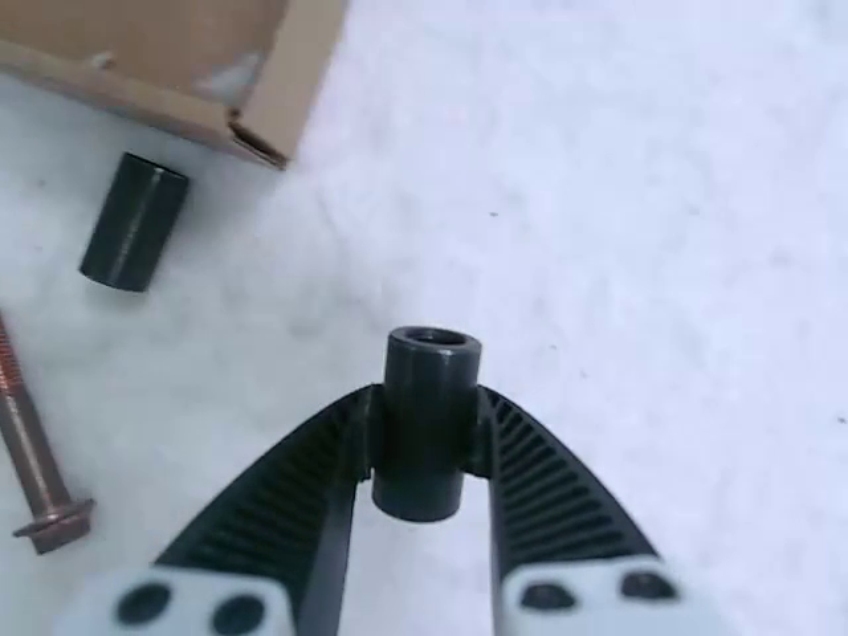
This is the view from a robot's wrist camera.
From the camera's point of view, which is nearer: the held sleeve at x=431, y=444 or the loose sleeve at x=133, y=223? The held sleeve
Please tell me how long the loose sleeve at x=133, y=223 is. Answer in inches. 1.3 in
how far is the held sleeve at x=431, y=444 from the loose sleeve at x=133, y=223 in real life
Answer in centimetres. 9.9 cm
